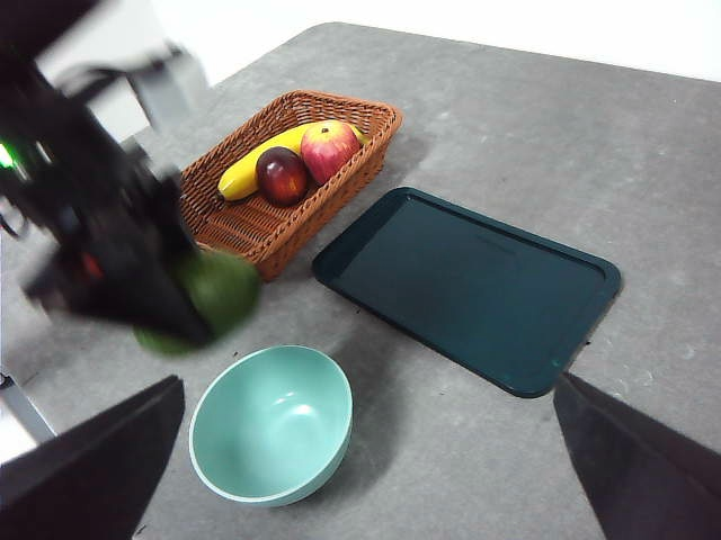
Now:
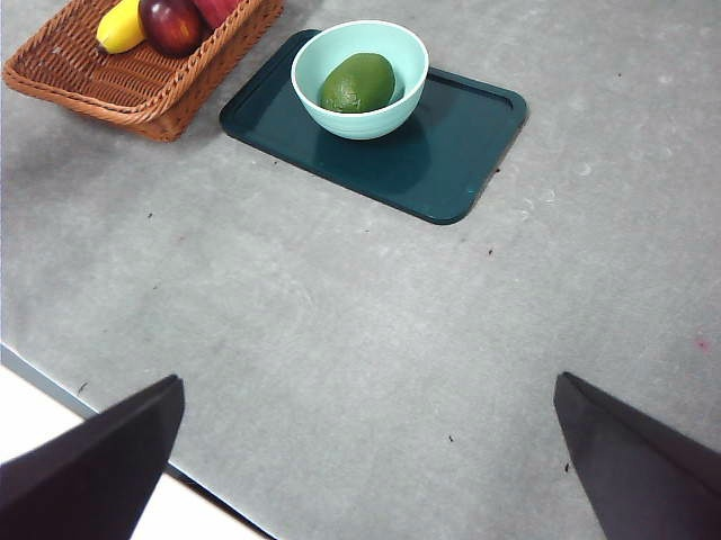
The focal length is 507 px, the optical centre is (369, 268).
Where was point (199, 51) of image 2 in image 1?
[302, 207]
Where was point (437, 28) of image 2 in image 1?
[528, 191]
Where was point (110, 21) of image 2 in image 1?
[232, 174]
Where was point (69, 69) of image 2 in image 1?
[191, 211]
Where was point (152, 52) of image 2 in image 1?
[263, 201]
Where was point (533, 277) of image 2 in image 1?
hidden
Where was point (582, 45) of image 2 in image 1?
[683, 216]
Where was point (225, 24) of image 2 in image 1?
[328, 184]
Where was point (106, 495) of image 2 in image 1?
on the gripper
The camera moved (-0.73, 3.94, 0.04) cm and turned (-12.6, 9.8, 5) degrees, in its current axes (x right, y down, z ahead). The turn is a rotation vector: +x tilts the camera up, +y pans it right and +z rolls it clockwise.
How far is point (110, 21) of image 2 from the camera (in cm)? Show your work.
Match in image 1: (232, 174)
Lens distortion: small
Without the rotation = (232, 174) rotated by (12.6, -9.8, -5) degrees = (105, 59)
Parallax in y = 59 - 21 = 38 px
Pixels from centre = 59 - 268 = -209 px
Depth = (focal length * move down - pixels from centre * move ahead) / parallax = (507 * 3.94 - (-209) * 0.04) / 38 = (1997.58 - (-8.36)) / 38 = 2005.94 / 38 = 52.8 cm
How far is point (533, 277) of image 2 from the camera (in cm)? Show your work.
Match in image 1: hidden, so can't triangulate
Depth by eye ≈ 39.4 cm
